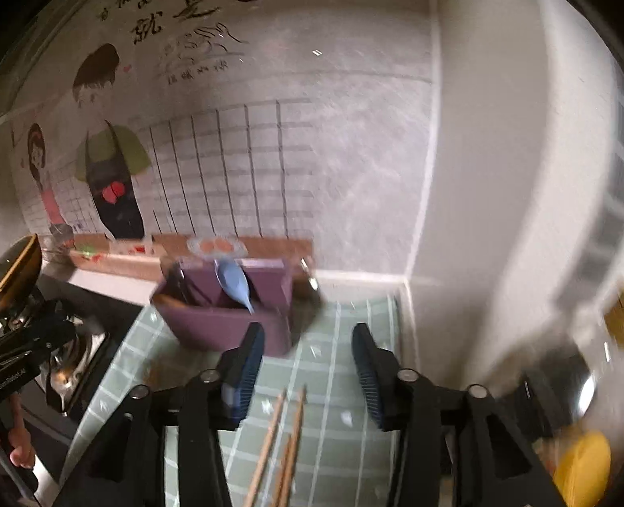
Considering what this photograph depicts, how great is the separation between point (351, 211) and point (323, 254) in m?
0.082

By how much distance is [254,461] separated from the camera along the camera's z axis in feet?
0.666

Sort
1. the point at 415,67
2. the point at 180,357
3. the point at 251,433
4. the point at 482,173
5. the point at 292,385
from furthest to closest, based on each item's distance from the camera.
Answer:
the point at 180,357, the point at 292,385, the point at 251,433, the point at 415,67, the point at 482,173

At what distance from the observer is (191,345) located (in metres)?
0.327

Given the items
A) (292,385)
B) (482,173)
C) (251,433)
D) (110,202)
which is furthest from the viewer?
(110,202)

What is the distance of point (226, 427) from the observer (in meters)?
0.061

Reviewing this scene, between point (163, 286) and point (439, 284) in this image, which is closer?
point (439, 284)

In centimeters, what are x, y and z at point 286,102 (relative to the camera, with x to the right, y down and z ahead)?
(-3.0, -17.9, 25.0)

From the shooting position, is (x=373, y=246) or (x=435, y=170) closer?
(x=435, y=170)

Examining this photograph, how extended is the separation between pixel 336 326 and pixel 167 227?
13.29 inches

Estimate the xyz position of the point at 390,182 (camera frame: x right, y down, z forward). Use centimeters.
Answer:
(9.8, -8.9, 29.1)

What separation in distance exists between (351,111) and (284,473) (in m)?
0.419

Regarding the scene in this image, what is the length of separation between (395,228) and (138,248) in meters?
0.496

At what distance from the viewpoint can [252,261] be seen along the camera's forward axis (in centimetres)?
33.9

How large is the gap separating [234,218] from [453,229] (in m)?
0.293

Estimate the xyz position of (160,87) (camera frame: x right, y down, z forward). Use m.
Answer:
(-0.212, -0.239, 0.240)

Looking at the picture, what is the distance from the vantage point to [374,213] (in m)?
0.319

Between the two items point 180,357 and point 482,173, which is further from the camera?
point 180,357

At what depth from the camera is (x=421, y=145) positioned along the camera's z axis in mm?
255

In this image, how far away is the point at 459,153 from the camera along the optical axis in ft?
0.611

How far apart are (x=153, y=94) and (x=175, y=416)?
38.9cm

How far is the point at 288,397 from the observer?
10.86 inches

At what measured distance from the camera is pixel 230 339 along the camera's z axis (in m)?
0.301
